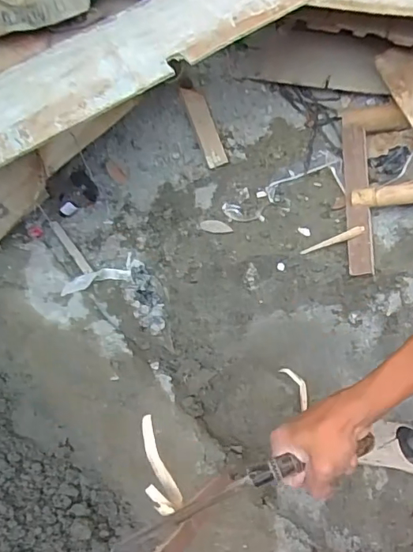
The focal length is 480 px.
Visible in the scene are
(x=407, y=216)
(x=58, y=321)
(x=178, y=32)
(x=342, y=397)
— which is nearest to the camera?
(x=342, y=397)

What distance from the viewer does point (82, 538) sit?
93.7 centimetres

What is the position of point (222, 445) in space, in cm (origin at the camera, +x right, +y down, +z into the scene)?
(3.5, 38.8, 105.5)

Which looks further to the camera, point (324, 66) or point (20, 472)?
point (324, 66)

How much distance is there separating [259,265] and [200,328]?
0.747ft

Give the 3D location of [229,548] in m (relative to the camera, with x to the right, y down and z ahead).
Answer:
(0.046, 0.556, 0.923)

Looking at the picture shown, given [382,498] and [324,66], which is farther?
[324,66]

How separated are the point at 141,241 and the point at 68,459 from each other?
58.2 cm

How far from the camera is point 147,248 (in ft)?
4.283

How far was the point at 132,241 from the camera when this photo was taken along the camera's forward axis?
1312 mm

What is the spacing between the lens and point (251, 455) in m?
1.053

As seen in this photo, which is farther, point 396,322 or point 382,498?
point 396,322

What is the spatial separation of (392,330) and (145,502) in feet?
2.373

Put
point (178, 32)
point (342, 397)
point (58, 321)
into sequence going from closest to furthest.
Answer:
point (342, 397) < point (178, 32) < point (58, 321)

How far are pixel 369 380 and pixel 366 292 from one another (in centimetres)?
83.0

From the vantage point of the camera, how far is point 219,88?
54.40 inches

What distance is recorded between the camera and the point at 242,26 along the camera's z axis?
0.992 meters

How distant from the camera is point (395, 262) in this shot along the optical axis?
124.7cm

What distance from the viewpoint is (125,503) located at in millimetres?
994

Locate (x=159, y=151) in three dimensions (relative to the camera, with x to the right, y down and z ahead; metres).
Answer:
(-0.127, -0.325, 1.370)

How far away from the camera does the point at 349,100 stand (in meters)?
1.394

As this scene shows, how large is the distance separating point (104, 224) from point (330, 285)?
0.619 metres

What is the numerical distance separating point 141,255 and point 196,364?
1.090ft
